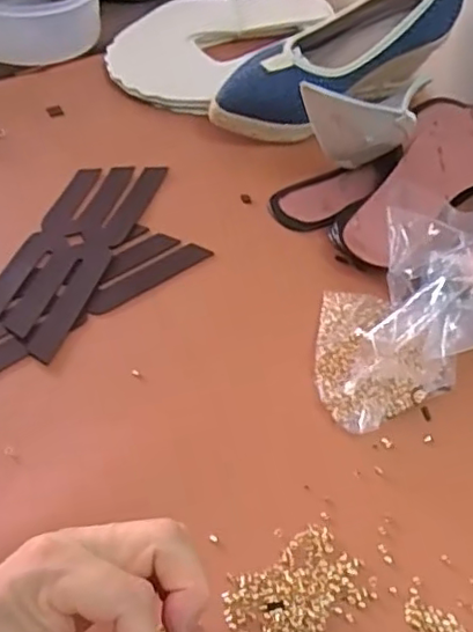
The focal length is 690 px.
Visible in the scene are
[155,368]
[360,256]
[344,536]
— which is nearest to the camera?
[344,536]

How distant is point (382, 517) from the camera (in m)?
0.390

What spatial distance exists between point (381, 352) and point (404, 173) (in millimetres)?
209

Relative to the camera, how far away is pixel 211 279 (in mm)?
515

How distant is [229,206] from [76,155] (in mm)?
137

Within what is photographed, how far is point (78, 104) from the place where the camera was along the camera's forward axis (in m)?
0.646

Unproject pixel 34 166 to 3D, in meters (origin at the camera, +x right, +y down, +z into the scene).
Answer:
(-0.168, -0.122, 0.586)

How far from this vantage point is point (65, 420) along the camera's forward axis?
1.388 feet

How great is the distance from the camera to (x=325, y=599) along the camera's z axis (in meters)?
0.355

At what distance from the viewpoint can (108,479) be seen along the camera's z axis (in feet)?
1.302

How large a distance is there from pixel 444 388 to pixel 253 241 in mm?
193

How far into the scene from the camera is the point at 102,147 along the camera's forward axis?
0.602m

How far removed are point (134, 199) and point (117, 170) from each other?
40 millimetres

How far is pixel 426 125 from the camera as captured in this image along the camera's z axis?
23.84 inches

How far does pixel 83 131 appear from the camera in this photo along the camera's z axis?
0.620m

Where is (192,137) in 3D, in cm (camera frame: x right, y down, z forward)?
(-3.9, -15.5, 63.0)

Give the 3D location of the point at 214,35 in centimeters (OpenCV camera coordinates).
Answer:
(-2.2, -27.6, 72.5)

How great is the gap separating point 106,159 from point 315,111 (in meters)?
0.179

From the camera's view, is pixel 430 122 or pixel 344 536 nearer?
pixel 344 536

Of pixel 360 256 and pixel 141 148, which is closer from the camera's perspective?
pixel 360 256

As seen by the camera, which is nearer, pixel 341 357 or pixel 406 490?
pixel 406 490

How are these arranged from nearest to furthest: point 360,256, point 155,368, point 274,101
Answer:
1. point 155,368
2. point 360,256
3. point 274,101

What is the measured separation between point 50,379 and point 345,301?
0.212 metres
